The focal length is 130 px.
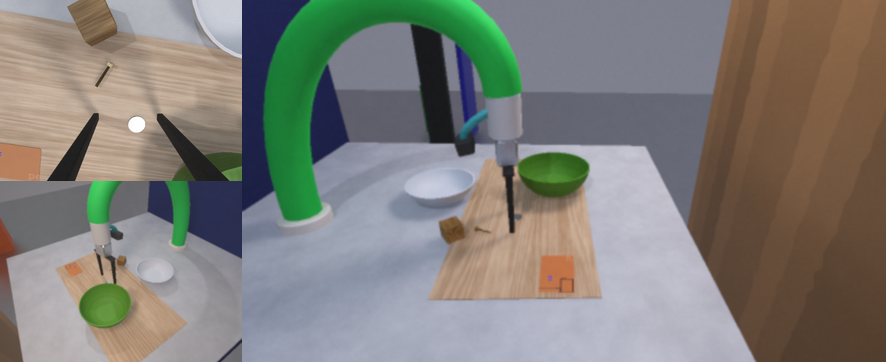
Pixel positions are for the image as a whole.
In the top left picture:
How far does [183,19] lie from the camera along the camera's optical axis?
0.485 ft

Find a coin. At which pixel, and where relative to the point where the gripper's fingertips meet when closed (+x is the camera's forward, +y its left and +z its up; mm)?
[136,124], offset (2, -11, -10)

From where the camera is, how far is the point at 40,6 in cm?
14.1

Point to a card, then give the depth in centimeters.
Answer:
(20, 162), 17.5 centimeters

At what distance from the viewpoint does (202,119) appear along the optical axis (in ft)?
0.559

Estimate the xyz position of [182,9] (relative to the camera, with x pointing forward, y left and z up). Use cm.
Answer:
(14.6, -6.9, 9.2)

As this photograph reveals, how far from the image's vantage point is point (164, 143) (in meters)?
0.176

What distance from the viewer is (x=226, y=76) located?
160mm

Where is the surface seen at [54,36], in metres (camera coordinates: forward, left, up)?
(0.146, 0.076, 0.061)

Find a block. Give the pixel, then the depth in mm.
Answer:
(93, 20), 114 mm

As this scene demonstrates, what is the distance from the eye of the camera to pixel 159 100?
16.4cm

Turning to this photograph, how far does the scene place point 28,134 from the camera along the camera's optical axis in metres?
0.168

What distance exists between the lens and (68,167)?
0.074 m

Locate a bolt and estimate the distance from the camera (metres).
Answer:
(104, 73), 0.149 metres

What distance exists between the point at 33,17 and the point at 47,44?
0.031 meters
